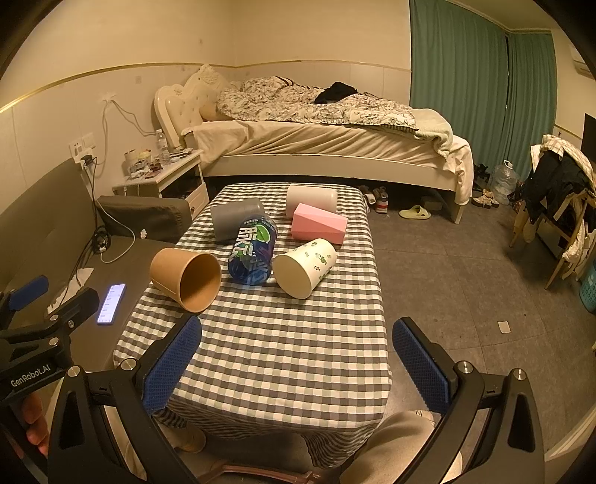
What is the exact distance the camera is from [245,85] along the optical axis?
63.02 inches

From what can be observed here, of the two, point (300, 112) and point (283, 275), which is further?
point (300, 112)

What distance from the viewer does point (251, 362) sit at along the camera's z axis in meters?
0.259

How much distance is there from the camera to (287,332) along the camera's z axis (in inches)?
11.57

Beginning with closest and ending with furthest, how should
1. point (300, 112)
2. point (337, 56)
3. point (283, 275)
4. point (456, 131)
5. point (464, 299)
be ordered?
point (283, 275), point (464, 299), point (300, 112), point (337, 56), point (456, 131)

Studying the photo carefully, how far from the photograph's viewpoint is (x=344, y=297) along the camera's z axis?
335 millimetres

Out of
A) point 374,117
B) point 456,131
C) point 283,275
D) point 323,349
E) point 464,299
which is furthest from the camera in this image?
point 456,131

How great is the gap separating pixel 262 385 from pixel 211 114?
1.852 metres

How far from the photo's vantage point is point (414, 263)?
1109mm

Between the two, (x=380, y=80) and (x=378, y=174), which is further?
(x=380, y=80)

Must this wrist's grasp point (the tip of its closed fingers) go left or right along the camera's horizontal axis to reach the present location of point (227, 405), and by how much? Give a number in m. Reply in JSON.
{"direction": "left", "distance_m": 0.083}

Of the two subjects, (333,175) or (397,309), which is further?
(333,175)

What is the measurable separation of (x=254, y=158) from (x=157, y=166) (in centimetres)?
59.9

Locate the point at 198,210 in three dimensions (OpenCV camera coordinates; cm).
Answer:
(-64.2, -26.1, 137.9)

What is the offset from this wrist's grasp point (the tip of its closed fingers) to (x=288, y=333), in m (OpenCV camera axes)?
(-0.013, 0.074, 0.162)

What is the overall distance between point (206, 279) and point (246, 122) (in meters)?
1.302

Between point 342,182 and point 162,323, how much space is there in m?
1.437

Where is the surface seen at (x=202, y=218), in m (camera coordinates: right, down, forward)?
(-0.228, -0.077, 0.517)

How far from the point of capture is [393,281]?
1.023 meters

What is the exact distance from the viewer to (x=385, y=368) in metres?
0.244

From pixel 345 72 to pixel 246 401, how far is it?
2.913 meters

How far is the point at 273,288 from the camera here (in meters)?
0.353

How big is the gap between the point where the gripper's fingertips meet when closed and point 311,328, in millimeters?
182

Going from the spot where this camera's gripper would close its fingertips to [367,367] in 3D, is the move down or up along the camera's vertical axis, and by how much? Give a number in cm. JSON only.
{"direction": "down", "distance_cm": 10.7}

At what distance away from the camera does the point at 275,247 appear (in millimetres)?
429

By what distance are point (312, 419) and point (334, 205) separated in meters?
0.378

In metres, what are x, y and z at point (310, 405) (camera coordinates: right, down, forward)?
(0.014, 0.174, 0.215)
